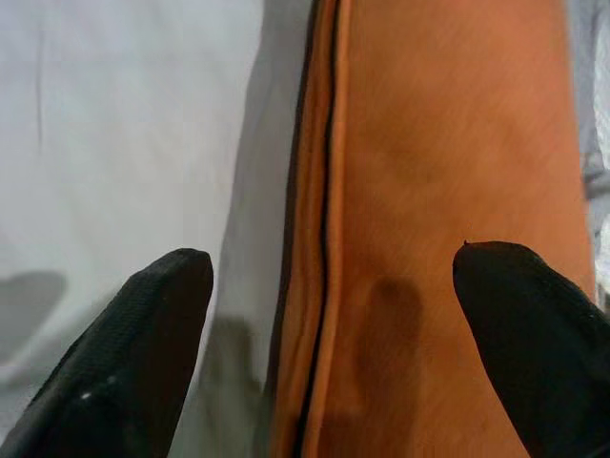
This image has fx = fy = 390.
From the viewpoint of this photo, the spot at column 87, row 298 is 138 millimetres away.
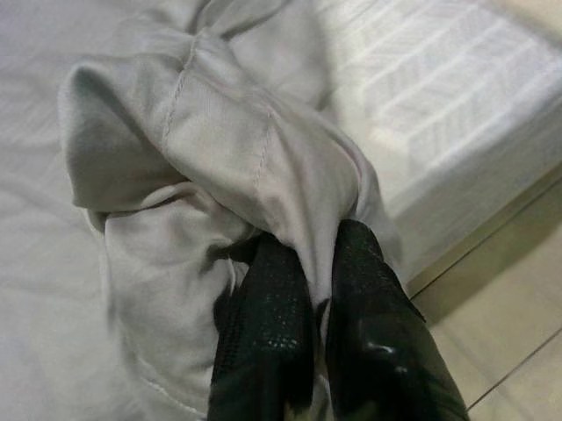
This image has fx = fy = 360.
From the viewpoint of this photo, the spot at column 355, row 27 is 408 millimetres away.
